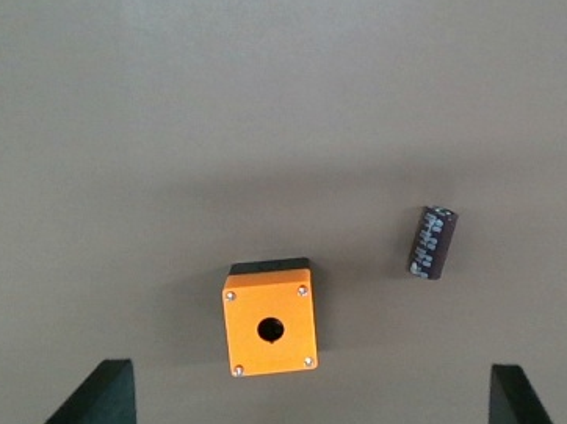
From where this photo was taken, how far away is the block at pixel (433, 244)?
around 52.9 centimeters

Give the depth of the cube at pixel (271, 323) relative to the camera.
around 52.6 centimeters

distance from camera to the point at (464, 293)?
around 56.6 centimeters

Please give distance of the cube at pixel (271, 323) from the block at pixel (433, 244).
around 15.5 centimeters

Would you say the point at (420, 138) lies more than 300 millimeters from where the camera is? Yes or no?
yes

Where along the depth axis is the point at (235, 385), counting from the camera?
around 59.4 centimeters

